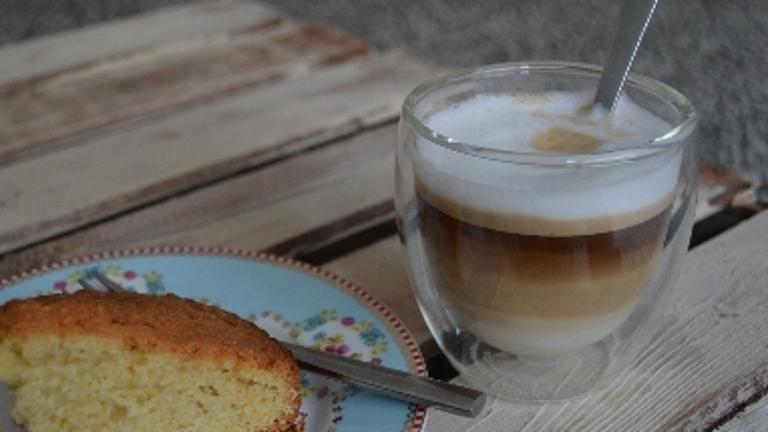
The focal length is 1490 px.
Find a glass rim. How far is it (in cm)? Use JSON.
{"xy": [555, 157], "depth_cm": 42.8}
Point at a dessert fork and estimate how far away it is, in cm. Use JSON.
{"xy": [360, 372], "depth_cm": 45.7}
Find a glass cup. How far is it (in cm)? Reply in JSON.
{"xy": [541, 220], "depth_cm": 43.8}
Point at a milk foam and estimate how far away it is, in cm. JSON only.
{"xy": [543, 179], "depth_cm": 43.4}
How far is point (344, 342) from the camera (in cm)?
48.1
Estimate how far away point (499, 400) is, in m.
0.465
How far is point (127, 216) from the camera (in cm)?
59.6
